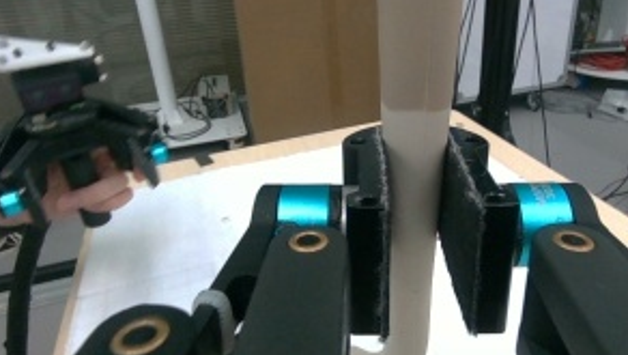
I need to know: is point (211, 100) nearer the camera than point (614, 203) is? Reply YES or NO.
NO
depth of point (523, 117) relative to point (480, 7), how much more
Tell me briefly.
Approximately 0.84 m.
Who's closer to the camera, point (512, 9) or point (349, 63)? Tell me briefly.
Point (512, 9) is closer.
please estimate depth for point (317, 57)
Tell me briefly.
About 1.99 m from the camera.
